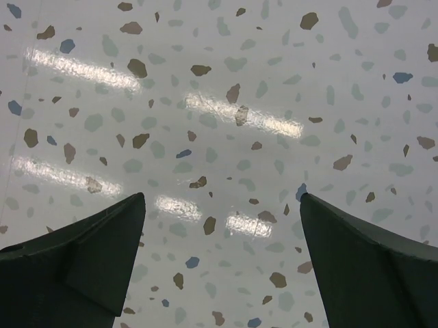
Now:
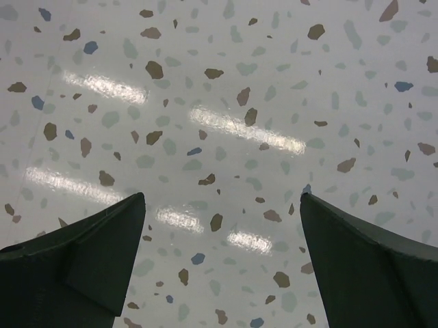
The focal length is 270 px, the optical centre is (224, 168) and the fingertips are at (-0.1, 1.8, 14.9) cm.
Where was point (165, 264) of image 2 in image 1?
[159, 269]
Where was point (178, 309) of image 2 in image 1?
[174, 313]
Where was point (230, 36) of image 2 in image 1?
[216, 29]
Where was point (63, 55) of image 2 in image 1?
[38, 55]
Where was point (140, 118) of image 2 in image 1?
[125, 120]
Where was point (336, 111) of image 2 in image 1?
[331, 105]
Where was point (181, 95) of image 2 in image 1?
[167, 94]
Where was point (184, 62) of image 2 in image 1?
[168, 59]
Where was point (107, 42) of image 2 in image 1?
[85, 40]
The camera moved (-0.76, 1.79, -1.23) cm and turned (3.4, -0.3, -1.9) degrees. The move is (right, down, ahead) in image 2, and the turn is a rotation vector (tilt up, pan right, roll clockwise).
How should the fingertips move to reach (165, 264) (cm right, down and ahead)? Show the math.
In image 1: (159, 269)
Lens distortion: small
Without the rotation = (159, 269) rotated by (-3.4, 0.3, 1.9) degrees = (155, 285)
Shift in y = 285 - 264 = 21 px
Pixels from centre = 285 - 168 = 117 px
Depth = (focal length · move down - pixels from centre · move ahead) / shift = (270 · 1.79 - 117 · (-1.23)) / 21 = (483.3 - (-143.91)) / 21 = 627.21 / 21 = 29.9 cm
Right of the camera ≈ -6.5 cm
Down from the camera ≈ 10.8 cm
Offset = (right, down, depth) - fingertips = (-6.5, 10.8, 29.9) - (-0.1, 1.8, 14.9) = (-6.4, 9.0, 15.0) cm
Between the fingers? no
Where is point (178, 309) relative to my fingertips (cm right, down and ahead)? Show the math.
In image 1: (174, 313)
Lens distortion: small
Without the rotation = (174, 313) rotated by (-3.4, 0.3, 1.9) degrees = (169, 332)
Shift in y = 332 - 309 = 23 px
Pixels from centre = 332 - 168 = 164 px
Depth = (focal length · move down - pixels from centre · move ahead) / shift = (270 · 1.79 - 164 · (-1.23)) / 23 = (483.3 - (-201.72)) / 23 = 685.02 / 23 = 29.8 cm
Right of the camera ≈ -5.1 cm
Down from the camera ≈ 15.8 cm
Offset = (right, down, depth) - fingertips = (-5.1, 15.8, 29.8) - (-0.1, 1.8, 14.9) = (-5.0, 14.0, 14.9) cm
Between the fingers? no
